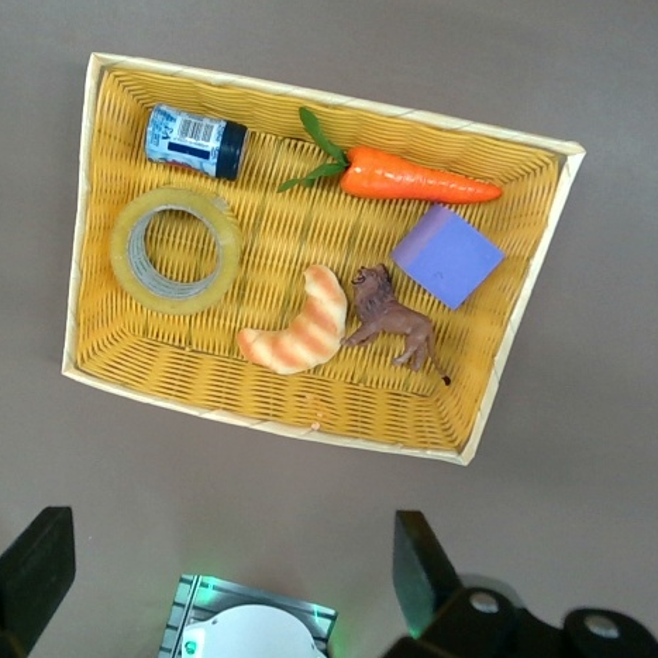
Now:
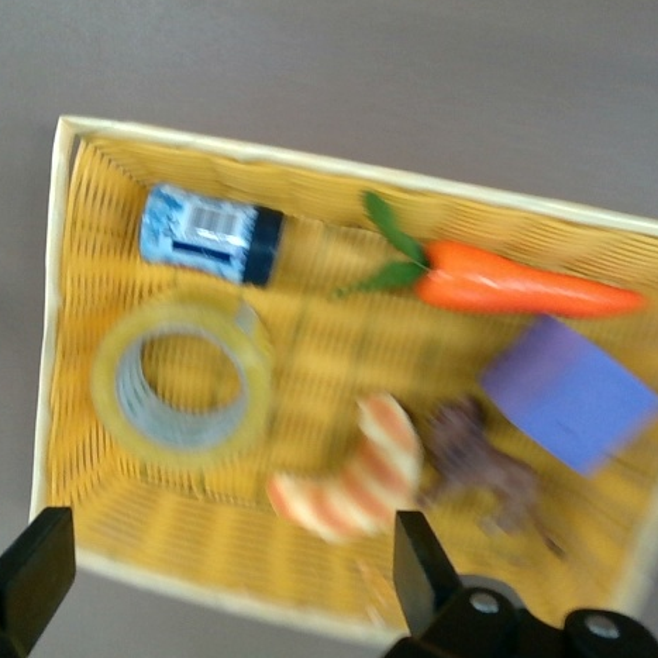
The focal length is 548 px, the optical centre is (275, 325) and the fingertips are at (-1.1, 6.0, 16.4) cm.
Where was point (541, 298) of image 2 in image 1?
[427, 187]
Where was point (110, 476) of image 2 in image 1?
[120, 333]
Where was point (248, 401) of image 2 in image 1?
[223, 265]
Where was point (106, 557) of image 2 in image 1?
[119, 383]
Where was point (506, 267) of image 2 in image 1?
[403, 165]
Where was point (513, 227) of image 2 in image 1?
[402, 134]
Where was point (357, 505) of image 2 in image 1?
[301, 342]
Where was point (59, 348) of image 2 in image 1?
[88, 223]
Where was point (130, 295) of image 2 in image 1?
[137, 189]
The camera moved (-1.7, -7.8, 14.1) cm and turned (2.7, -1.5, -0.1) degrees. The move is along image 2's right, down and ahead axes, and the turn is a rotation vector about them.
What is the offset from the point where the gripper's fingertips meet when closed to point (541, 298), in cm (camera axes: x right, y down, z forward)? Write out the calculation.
In image 1: (427, 187)
Lens distortion: small
With the camera's turn undone = (427, 187) rotated by (-2.7, 1.5, 0.1) degrees = (441, 213)
Shift in x = 441 - 541 = -100 px
Pixels from centre = 441 - 275 = 166 px
Depth = (focal length × move right - pixels from centre × move ahead) / shift = (548 × (-1.7) - 166 × 14.1) / (-100) = (-931.6 - 2340.6) / (-100) = -3272.2 / (-100) = 32.7 cm
Right of the camera = (x - centre x) × depth / focal length = (541 - 275) × 32.7 / 548 = 15.9 cm
Down from the camera = (y - centre y) × depth / focal length = (298 - 325) × 32.7 / 548 = -1.6 cm
Offset = (right, down, depth) - fingertips = (15.9, -1.6, 32.7) - (-1.1, 6.0, 16.4) = (17.0, -7.6, 16.3) cm
Between the fingers? no
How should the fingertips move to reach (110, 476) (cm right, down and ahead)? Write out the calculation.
In image 1: (120, 333)
Lens distortion: small
With the camera's turn undone = (120, 333) rotated by (-2.7, 1.5, 0.1) degrees = (135, 358)
Shift in y = 358 - 476 = -118 px
Pixels from centre = 358 - 325 = 33 px
Depth = (focal length × move down - pixels from centre × move ahead) / shift = (548 × (-7.8) - 33 × 14.1) / (-118) = (-4274.4 - 465.3) / (-118) = -4739.7 / (-118) = 40.2 cm
Right of the camera ≈ -12.2 cm
Down from the camera ≈ 11.2 cm
Offset = (right, down, depth) - fingertips = (-12.2, 11.2, 40.2) - (-1.1, 6.0, 16.4) = (-11.1, 5.2, 23.8) cm
Between the fingers? no
